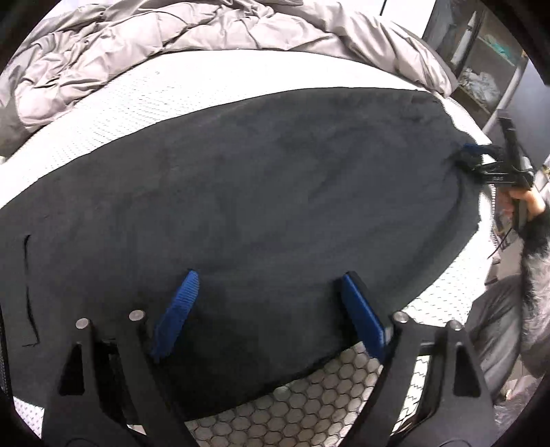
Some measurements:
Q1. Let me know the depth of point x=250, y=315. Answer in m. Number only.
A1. 0.110

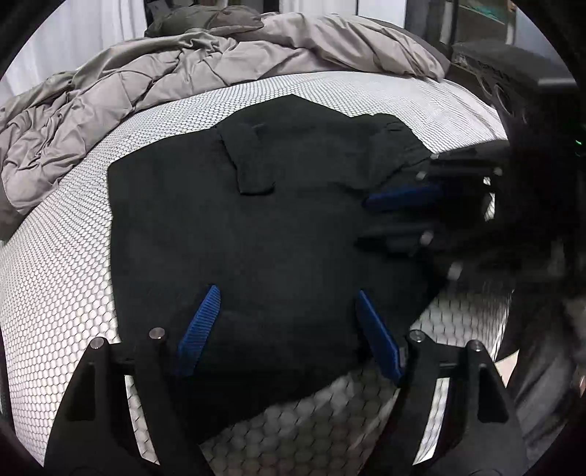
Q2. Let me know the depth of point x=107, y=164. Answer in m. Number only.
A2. 0.276

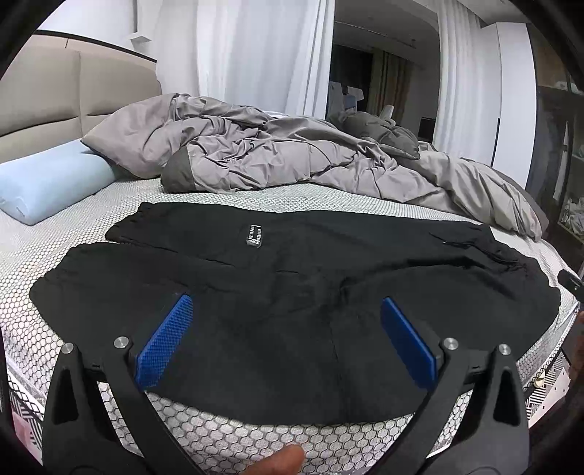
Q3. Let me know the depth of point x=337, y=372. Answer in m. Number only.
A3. 0.161

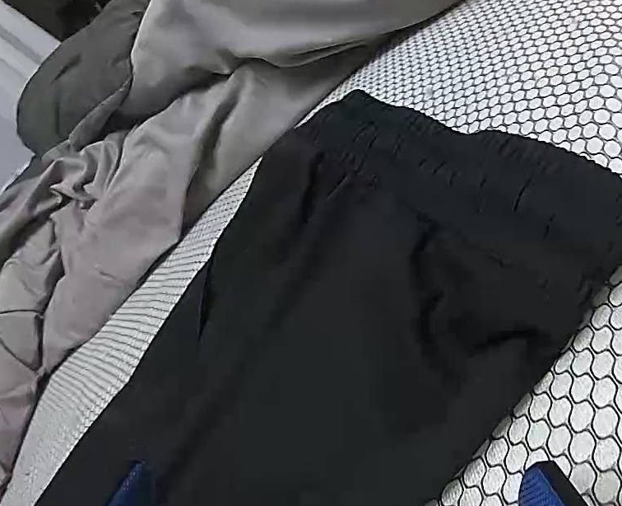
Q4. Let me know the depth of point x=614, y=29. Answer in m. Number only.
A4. 0.234

